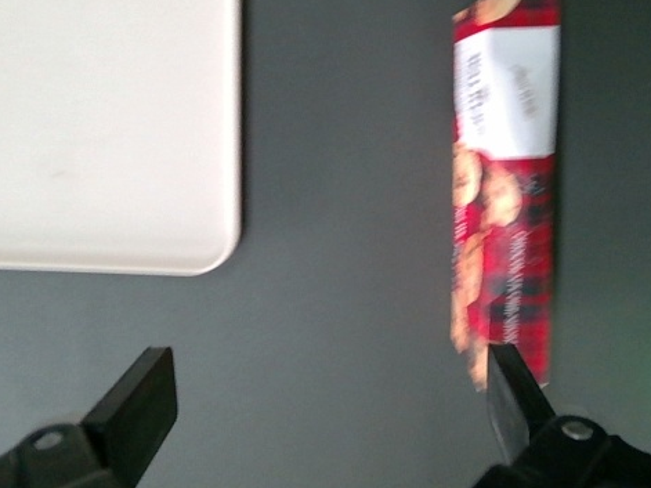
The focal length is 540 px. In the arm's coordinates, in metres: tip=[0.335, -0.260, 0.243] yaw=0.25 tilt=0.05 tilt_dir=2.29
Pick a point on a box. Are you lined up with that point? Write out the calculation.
Box: pixel (513, 195)
Going straight down, the gripper lands at: (353, 212)
Error right in the picture ~ 0.100 m
Error up in the picture ~ 0.019 m
Picture right, in the arm's axes = (cos(yaw), sin(yaw)) = (cos(0.25), sin(0.25)) = (0.969, 0.247)
Picture up, in the arm's axes = (-sin(yaw), cos(yaw)) = (-0.247, 0.969)
Move = error right * picture right + error up * picture up = 0.100 * (0.969, 0.247) + 0.019 * (-0.247, 0.969) = (0.092, 0.043) m
New position = tip + move = (0.335, -0.260) + (0.092, 0.043) = (0.427, -0.217) m
Length of the move = sqrt(0.092**2 + 0.043**2) = 0.102 m
Lined up (within 0.02 m)? 0.102 >= 0.02, so no
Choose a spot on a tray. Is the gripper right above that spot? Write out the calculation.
Tray: pixel (73, 43)
Going straight down, the gripper lands at: (353, 212)
Error right in the picture ~ -0.191 m
Error up in the picture ~ 0.119 m
Picture right, in the arm's axes = (cos(yaw), sin(yaw)) = (cos(0.25), sin(0.25)) = (0.969, 0.247)
Picture up, in the arm's axes = (-sin(yaw), cos(yaw)) = (-0.247, 0.969)
Move = error right * picture right + error up * picture up = -0.191 * (0.969, 0.247) + 0.119 * (-0.247, 0.969) = (-0.214, 0.068) m
New position = tip + move = (0.335, -0.260) + (-0.214, 0.068) = (0.121, -0.192) m
Length of the move = sqrt((-0.214)**2 + 0.068**2) = 0.225 m
Lined up (within 0.02 m)? 0.225 >= 0.02, so no
